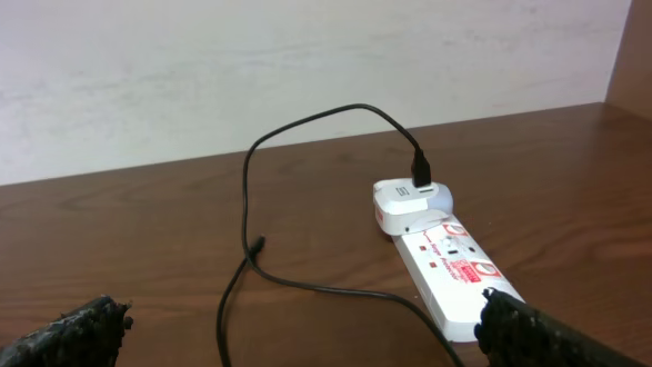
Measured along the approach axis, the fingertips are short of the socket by 173 millimeters.
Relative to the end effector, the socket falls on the right.
